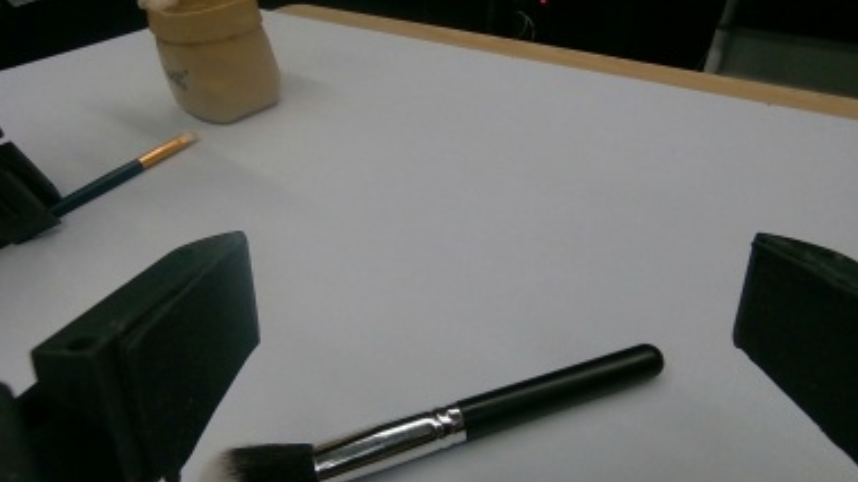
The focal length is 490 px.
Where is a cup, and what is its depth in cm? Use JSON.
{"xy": [216, 53], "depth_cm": 31.6}
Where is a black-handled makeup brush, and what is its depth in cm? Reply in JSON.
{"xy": [279, 471], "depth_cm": 13.8}
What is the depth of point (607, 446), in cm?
15.4
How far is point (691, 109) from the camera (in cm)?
33.6
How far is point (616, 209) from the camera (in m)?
0.251
